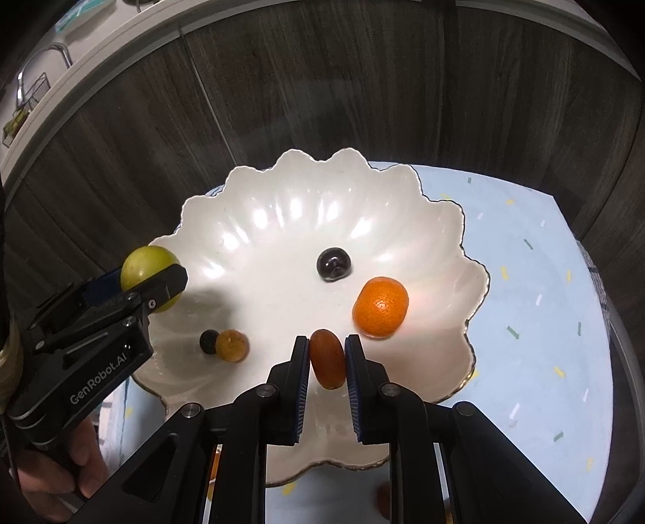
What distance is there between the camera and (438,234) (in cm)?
18.2

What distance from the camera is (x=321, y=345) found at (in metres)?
0.114

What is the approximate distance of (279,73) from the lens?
28.0cm

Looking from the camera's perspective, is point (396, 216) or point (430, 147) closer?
point (396, 216)

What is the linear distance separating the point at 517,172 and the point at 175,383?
54.9 centimetres

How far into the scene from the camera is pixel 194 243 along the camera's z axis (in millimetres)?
232

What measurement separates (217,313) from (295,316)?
7.9 cm

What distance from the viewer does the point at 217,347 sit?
0.184m

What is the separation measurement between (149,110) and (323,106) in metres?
0.288

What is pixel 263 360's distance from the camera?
0.195 metres

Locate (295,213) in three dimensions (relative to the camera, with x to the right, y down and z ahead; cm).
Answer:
(-3.3, -6.8, 25.8)

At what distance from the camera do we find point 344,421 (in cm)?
14.8

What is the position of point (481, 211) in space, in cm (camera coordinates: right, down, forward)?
(18.5, -7.9, 24.7)

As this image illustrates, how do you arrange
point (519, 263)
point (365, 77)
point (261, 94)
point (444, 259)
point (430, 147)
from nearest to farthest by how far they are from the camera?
1. point (444, 259)
2. point (519, 263)
3. point (261, 94)
4. point (365, 77)
5. point (430, 147)

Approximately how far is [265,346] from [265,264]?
0.086 m

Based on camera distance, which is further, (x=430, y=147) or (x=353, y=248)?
(x=430, y=147)

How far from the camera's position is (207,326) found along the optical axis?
0.700 feet
